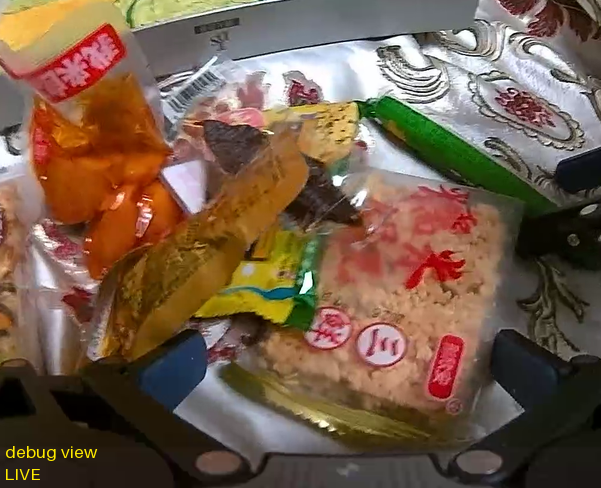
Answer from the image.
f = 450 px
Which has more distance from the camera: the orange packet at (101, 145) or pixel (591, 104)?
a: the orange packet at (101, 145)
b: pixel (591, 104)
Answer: b: pixel (591, 104)
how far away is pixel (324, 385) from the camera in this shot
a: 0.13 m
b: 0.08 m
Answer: a: 0.13 m
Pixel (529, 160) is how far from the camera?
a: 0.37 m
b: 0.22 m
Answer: b: 0.22 m
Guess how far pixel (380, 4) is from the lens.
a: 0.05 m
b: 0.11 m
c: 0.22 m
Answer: c: 0.22 m
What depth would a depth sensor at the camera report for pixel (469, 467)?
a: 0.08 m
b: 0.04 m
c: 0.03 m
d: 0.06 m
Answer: d: 0.06 m
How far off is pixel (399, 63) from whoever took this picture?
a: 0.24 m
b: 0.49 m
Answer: a: 0.24 m
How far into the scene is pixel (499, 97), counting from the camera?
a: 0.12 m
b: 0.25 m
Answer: b: 0.25 m
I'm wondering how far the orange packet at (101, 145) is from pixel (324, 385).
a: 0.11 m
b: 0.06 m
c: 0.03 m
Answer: a: 0.11 m
